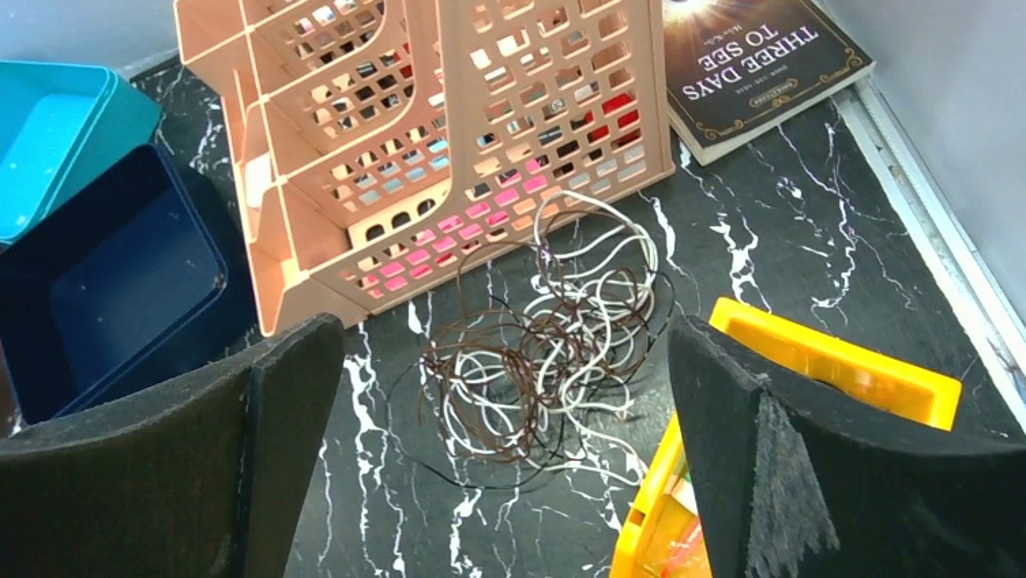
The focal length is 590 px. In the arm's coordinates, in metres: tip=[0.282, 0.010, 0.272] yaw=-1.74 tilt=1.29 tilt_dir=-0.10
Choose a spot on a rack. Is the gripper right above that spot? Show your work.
Rack: pixel (472, 102)
Going straight down, the gripper lands at: (623, 438)
Gap right in the picture ≈ -0.045 m
Gap up in the picture ≈ 0.149 m
Picture right, in the arm's axes = (cos(yaw), sin(yaw)) = (cos(-1.74), sin(-1.74)) = (-0.168, -0.986)
Picture up, in the arm's axes = (-sin(yaw), cos(yaw)) = (0.986, -0.168)
Move = gap right · picture right + gap up · picture up = -0.045 · (-0.168, -0.986) + 0.149 · (0.986, -0.168) = (0.154, 0.019) m
Target = tip + move = (0.282, 0.010) + (0.154, 0.019) = (0.436, 0.029) m
Length of the move = √(0.154² + 0.019²) = 0.155 m
Lined up (within 0.02 m)? 0.155 ≥ 0.02, so no
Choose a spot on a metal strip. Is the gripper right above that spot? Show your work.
Metal strip: pixel (964, 252)
Going straight down, the gripper lands at: (623, 438)
Gap right in the picture ≈ 0.230 m
Gap up in the picture ≈ 0.107 m
Picture right, in the arm's axes = (cos(yaw), sin(yaw)) = (cos(-1.74), sin(-1.74)) = (-0.168, -0.986)
Picture up, in the arm's axes = (-sin(yaw), cos(yaw)) = (0.986, -0.168)
Move = gap right · picture right + gap up · picture up = 0.230 · (-0.168, -0.986) + 0.107 · (0.986, -0.168) = (0.067, -0.245) m
Target = tip + move = (0.282, 0.010) + (0.067, -0.245) = (0.349, -0.235) m
Length of the move = √(0.067² + (-0.245)²) = 0.254 m
Lined up (within 0.02 m)? 0.254 ≥ 0.02, so no
